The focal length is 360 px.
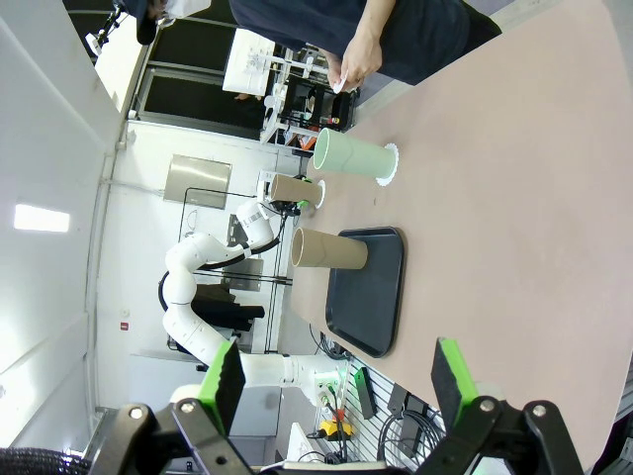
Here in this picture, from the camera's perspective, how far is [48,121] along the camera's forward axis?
218.1cm

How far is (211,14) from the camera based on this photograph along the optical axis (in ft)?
14.143

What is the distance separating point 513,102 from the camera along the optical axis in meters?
0.423

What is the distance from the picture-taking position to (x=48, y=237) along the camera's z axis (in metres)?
2.594

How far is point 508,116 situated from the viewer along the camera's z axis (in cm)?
43.3

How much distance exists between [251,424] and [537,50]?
500.8 centimetres

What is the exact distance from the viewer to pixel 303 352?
380.7cm

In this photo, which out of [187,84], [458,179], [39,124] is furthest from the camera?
[187,84]

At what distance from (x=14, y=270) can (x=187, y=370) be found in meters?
2.516

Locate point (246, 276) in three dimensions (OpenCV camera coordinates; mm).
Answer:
(-937, 359, 4591)

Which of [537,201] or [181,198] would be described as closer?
[537,201]

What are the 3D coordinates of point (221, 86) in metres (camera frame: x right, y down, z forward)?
(-1.360, -2.279, 4.488)

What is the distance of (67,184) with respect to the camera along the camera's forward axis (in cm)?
283.4

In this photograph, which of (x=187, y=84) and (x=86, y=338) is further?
(x=187, y=84)

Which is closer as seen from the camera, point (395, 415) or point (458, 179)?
point (458, 179)

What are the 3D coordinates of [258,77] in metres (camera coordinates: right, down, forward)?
(-0.573, -1.651, 3.111)

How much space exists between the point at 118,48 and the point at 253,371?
4.552 metres

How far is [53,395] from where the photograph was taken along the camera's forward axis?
2821mm

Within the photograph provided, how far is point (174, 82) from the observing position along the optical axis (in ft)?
14.097

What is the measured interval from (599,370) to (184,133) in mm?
4860

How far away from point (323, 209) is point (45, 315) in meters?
3.084

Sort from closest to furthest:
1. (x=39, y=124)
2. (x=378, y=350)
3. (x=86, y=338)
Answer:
(x=378, y=350) → (x=39, y=124) → (x=86, y=338)

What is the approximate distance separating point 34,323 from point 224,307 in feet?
7.555
